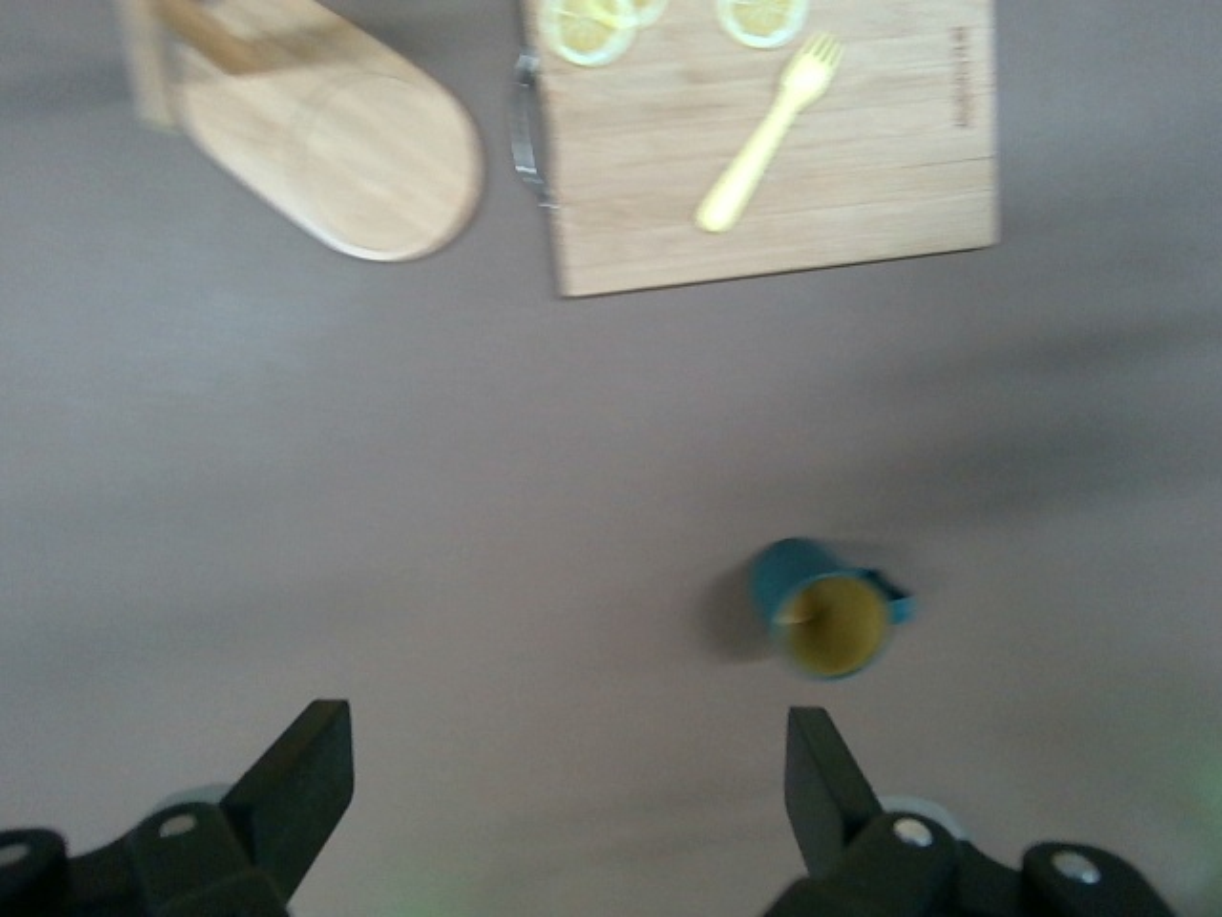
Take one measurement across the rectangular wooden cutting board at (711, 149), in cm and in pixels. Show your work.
Real size ≈ 35.8 cm
Edges: (512, 149), (995, 149)
Size in pixels = 995 - 512 = 483 px
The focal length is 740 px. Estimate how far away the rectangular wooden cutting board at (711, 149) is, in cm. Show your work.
Distance from the camera = focal length * real size / size in pixels = 740 * 35.8 / 483 = 54.8 cm
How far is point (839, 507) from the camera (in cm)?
60.5
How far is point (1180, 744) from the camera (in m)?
0.66
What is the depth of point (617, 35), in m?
0.51
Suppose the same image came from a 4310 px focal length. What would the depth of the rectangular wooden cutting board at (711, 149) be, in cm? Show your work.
Distance from the camera = focal length * real size / size in pixels = 4310 * 35.8 / 483 = 319.5 cm
